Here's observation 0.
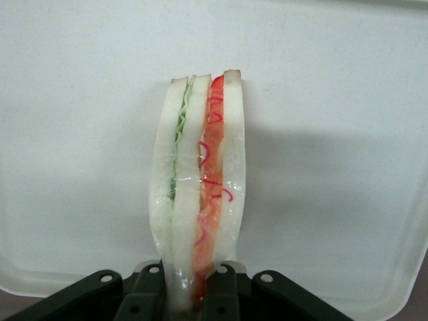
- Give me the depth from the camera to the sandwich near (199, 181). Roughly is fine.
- The sandwich near (199, 181) sits about 14 centimetres away.
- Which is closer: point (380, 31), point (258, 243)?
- It's point (380, 31).
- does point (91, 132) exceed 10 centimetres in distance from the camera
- yes
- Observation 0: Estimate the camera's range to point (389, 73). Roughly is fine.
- Depth: 19 centimetres.
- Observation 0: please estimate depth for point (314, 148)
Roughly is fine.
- 21 centimetres from the camera.
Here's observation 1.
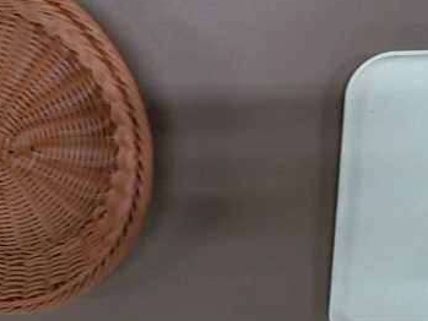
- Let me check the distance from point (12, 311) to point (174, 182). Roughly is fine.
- That's roughly 18 centimetres.
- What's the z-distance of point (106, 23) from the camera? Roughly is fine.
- It's about 38 centimetres away.
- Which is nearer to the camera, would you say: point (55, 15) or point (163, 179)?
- Point (55, 15) is nearer the lens.
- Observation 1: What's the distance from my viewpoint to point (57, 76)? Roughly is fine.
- Around 38 centimetres.
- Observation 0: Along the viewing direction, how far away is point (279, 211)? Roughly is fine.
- 22 centimetres.
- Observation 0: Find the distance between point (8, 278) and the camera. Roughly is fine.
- 24 centimetres or so.
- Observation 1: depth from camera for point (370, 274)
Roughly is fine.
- The camera is 44 centimetres from point (370, 274).
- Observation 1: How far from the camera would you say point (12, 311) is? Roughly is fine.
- Close to 40 centimetres.
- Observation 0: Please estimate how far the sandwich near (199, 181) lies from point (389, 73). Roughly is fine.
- Close to 16 centimetres.
